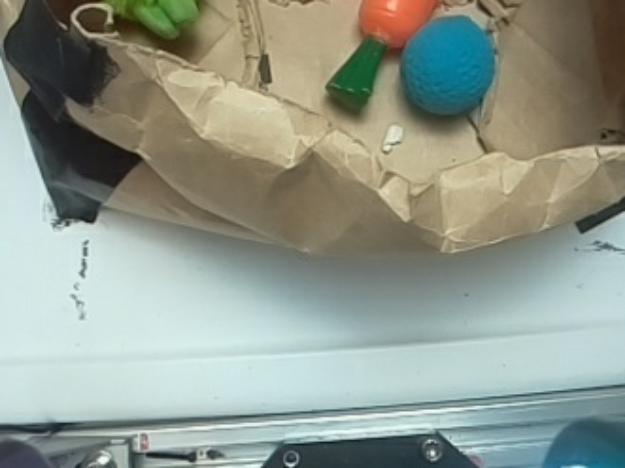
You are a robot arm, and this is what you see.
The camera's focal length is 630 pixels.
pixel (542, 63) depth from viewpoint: 296 millimeters
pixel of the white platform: (331, 297)
